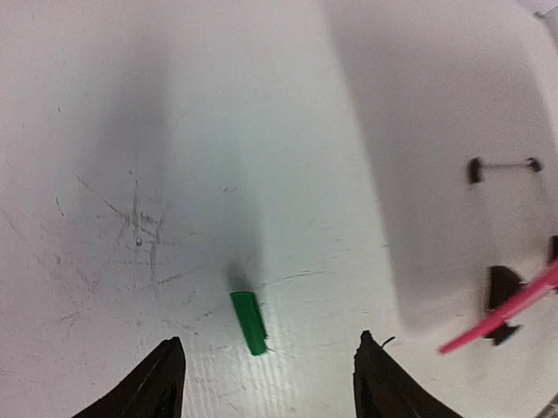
(1) Can I get the width of the green cap at [245, 300]?
Solution: 1.4 cm
(2) Quick one: depth of the green cap at [245, 300]?
A. 7.7 cm
B. 3.5 cm
C. 16.8 cm
D. 36.6 cm
Solution: C
